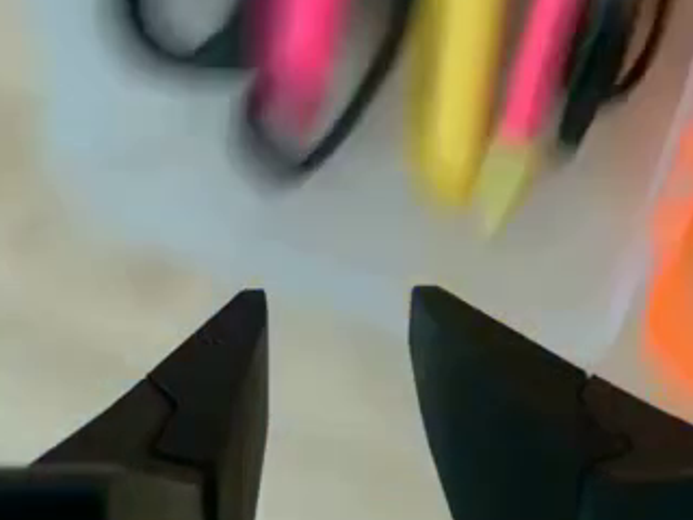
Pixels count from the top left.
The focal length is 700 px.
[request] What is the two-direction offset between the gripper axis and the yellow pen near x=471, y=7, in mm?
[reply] 29mm right / 42mm up
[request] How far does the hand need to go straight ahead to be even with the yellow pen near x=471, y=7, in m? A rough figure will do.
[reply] 0.04m
